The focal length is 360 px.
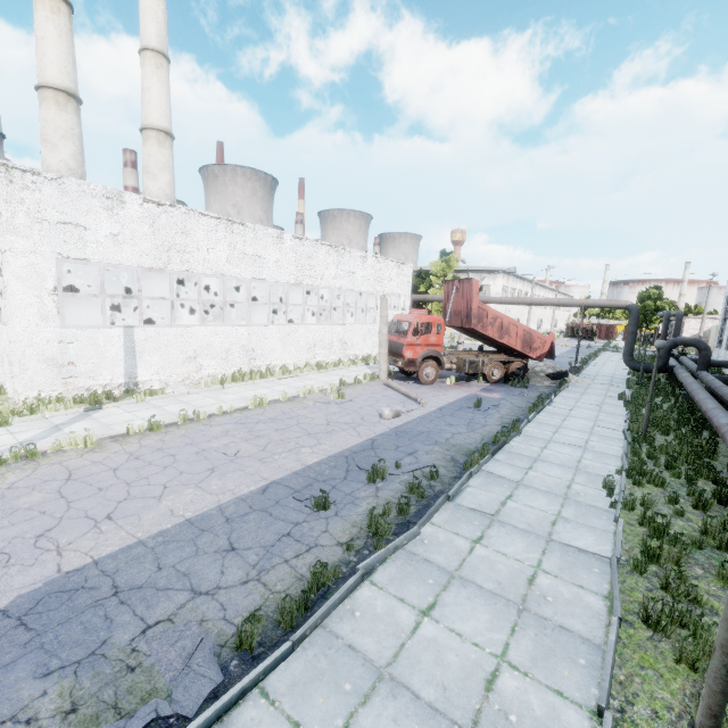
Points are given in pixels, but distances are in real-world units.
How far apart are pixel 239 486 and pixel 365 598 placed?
4081 millimetres

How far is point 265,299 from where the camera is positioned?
139ft

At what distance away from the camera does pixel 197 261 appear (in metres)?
16.8

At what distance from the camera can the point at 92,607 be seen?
4.76 meters

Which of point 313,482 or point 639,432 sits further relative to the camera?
point 639,432

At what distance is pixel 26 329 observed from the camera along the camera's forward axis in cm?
1238

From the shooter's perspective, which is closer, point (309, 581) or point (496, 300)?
point (309, 581)

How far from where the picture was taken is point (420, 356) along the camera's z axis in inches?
754

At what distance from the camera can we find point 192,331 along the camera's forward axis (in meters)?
17.0

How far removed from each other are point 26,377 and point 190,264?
7392 millimetres

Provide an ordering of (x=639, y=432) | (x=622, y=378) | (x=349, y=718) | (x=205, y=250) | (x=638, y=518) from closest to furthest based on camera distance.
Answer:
(x=349, y=718) < (x=638, y=518) < (x=639, y=432) < (x=205, y=250) < (x=622, y=378)

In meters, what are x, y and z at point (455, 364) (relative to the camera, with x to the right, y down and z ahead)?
(5.22, 0.03, 20.75)

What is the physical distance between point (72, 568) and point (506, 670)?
242 inches

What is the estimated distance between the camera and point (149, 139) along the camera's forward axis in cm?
3172

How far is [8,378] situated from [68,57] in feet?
90.6

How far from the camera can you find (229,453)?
966 cm

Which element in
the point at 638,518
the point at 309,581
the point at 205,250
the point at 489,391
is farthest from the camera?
the point at 489,391

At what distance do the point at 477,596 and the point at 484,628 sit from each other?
539mm

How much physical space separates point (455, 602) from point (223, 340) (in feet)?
53.5

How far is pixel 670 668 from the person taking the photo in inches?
171

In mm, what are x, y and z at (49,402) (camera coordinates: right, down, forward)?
(-11240, 1362, 13008)

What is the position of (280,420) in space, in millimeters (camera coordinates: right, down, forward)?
(-2916, 1964, 12695)

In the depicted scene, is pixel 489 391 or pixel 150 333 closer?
pixel 150 333
